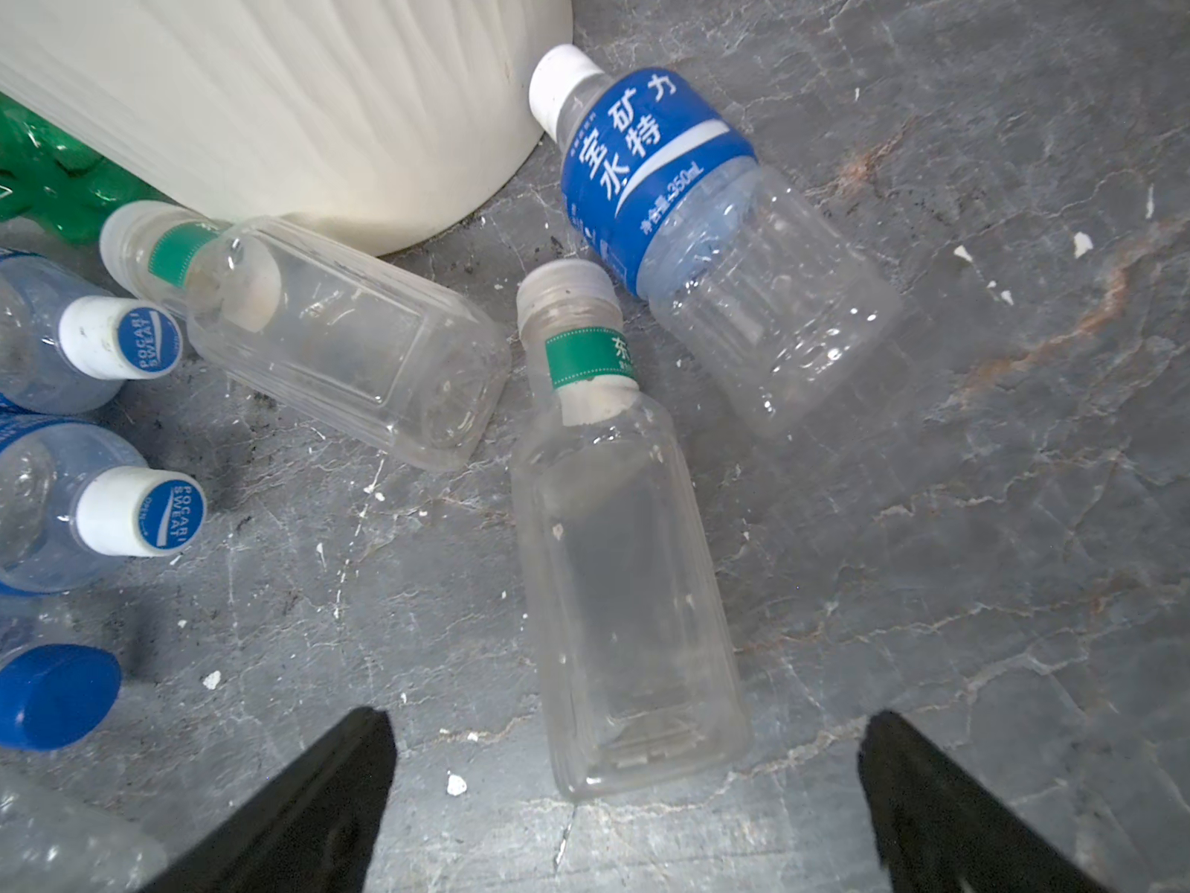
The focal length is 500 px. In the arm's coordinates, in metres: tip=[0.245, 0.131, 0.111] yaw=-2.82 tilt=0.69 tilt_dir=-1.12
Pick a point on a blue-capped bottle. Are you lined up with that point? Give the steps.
Blue-capped bottle: pixel (44, 696)
Where the gripper would land if it went straight down: (639, 676)
Error right in the picture ≈ -0.207 m
Error up in the picture ≈ -0.012 m
Picture right, in the arm's axes = (cos(yaw), sin(yaw)) = (cos(-2.82), sin(-2.82)) = (-0.949, -0.316)
Picture up, in the arm's axes = (-sin(yaw), cos(yaw)) = (0.316, -0.949)
Move = error right × picture right + error up × picture up = -0.207 × (-0.949, -0.316) + (-0.012) × (0.316, -0.949) = (0.193, 0.077) m
Goal = tip + move = (0.245, 0.131) + (0.193, 0.077) = (0.438, 0.208) m
Length of the move = √(0.193² + 0.077²) = 0.208 m
Lined up (within 0.02 m)? 0.208 ≥ 0.02, so no
